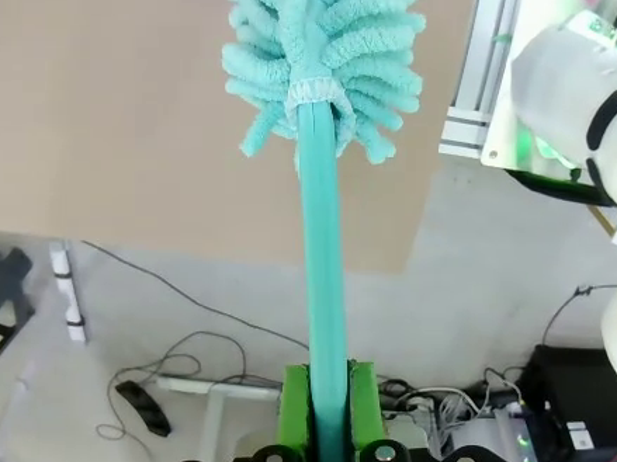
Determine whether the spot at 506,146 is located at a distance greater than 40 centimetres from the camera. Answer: Yes.
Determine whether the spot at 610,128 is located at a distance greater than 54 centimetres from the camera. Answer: No.
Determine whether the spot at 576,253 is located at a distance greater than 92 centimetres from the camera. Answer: Yes.
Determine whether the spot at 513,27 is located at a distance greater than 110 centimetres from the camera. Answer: No.
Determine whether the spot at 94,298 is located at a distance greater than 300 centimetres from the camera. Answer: No.
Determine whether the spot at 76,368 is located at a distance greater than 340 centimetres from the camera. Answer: No.
